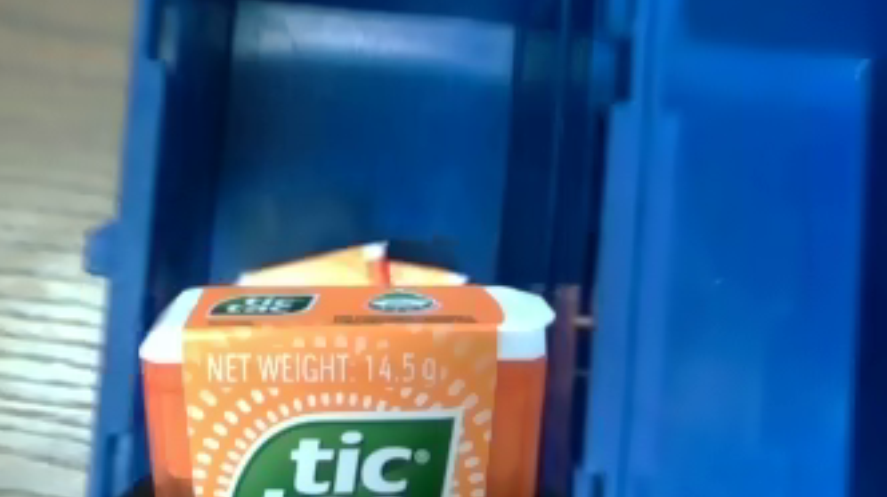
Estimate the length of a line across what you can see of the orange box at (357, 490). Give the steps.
True size ≈ 3.4 cm
Opposite edges: (158, 490), (533, 490)
Size in the image = 533 − 158 = 375 px
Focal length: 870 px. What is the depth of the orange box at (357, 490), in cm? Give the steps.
Depth = focal length × true size ÷ size in the image = 870 × 3.4 ÷ 375 = 7.9 cm
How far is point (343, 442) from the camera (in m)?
0.076
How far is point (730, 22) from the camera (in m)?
0.225
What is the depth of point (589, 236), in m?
0.169
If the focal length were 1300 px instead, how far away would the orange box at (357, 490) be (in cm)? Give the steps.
Depth = focal length × true size ÷ size in the image = 1300 × 3.4 ÷ 375 = 11.8 cm
